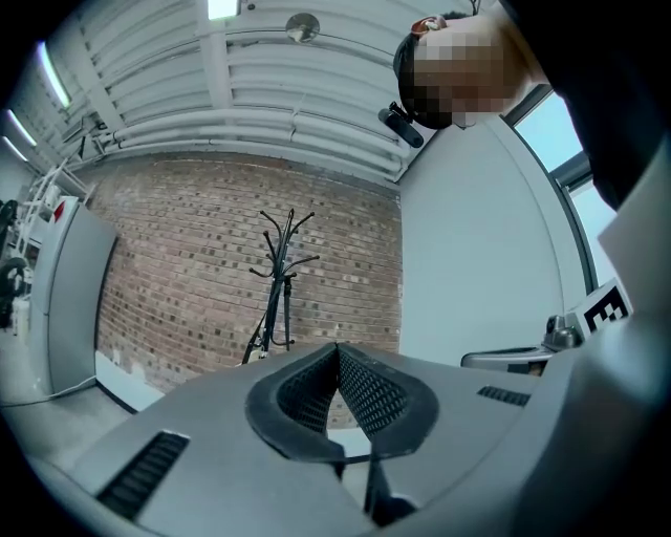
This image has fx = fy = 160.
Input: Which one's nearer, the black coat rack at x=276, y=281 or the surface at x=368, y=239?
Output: It looks like the black coat rack at x=276, y=281 is nearer.
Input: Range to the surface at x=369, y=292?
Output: Depth: 1.19 metres.
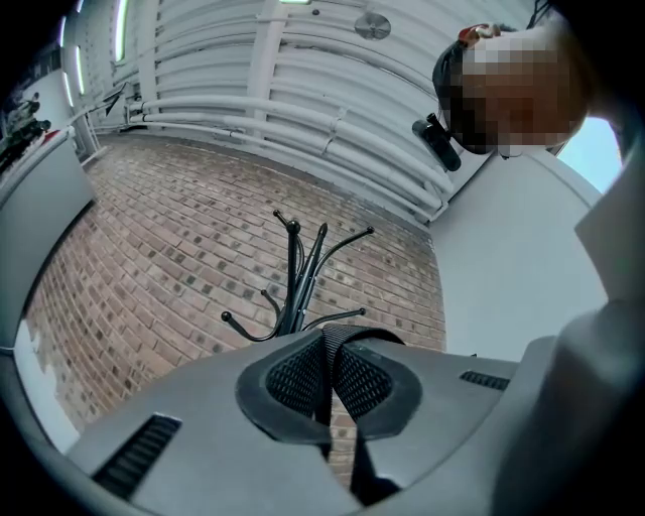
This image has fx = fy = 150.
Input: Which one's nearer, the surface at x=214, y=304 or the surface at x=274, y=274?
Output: It looks like the surface at x=214, y=304 is nearer.
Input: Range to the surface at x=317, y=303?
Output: Depth: 0.63 metres.
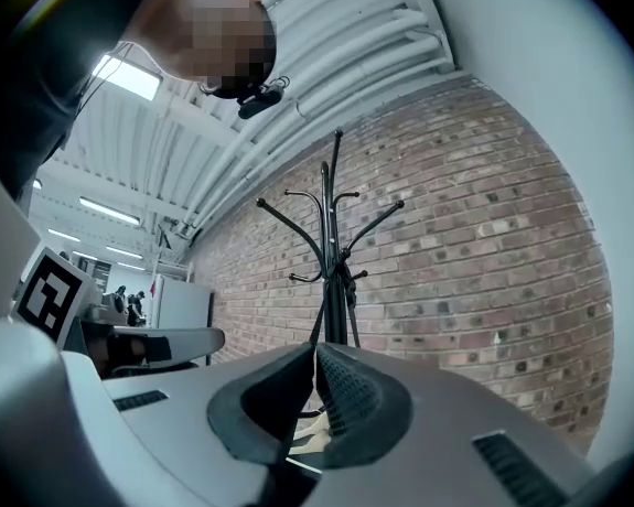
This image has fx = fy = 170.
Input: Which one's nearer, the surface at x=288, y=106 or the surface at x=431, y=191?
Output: It looks like the surface at x=431, y=191 is nearer.
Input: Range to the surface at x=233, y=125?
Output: Depth: 1.31 metres.
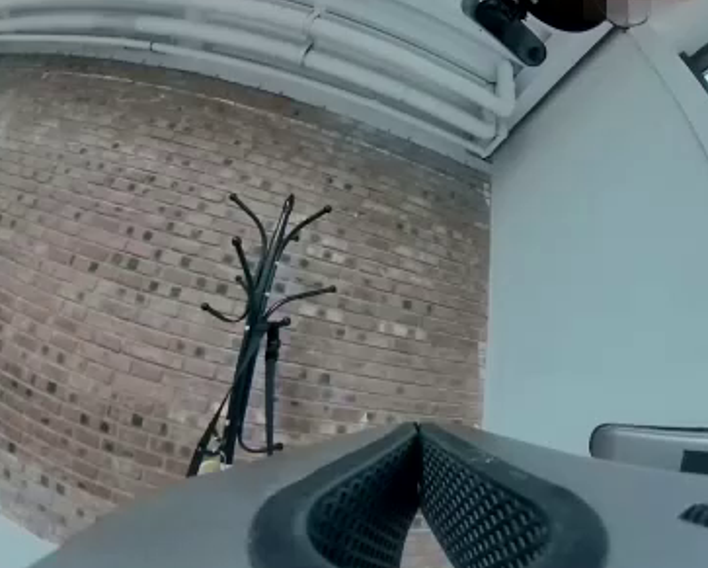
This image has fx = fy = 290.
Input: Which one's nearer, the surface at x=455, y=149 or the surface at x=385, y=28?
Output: It looks like the surface at x=385, y=28 is nearer.
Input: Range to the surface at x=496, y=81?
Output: Depth: 1.33 metres.
